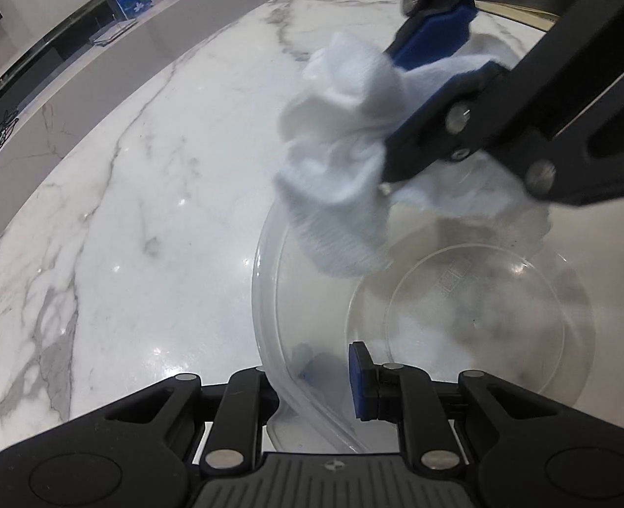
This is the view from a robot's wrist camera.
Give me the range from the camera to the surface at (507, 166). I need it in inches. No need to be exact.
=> 3 inches, roughly.
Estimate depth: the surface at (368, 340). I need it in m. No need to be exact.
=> About 0.17 metres.
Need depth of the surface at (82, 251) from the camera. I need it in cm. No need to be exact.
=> I'd say 27 centimetres.
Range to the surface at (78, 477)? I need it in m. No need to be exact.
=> 0.04 metres, roughly.
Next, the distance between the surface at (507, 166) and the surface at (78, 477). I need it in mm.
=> Approximately 103 millimetres.
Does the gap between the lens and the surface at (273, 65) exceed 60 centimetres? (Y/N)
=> N
